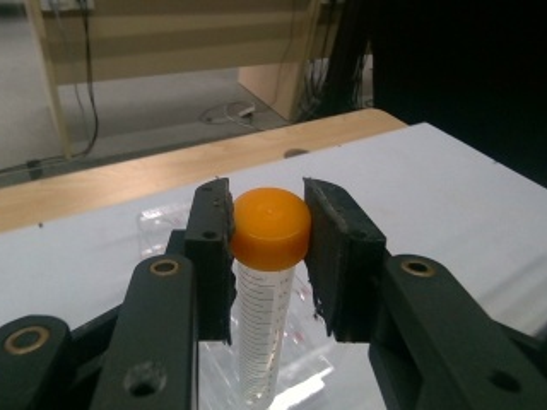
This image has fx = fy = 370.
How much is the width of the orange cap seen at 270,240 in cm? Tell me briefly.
Close to 1.7 cm.

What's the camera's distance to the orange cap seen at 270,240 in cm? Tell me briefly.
Roughly 8.4 cm.

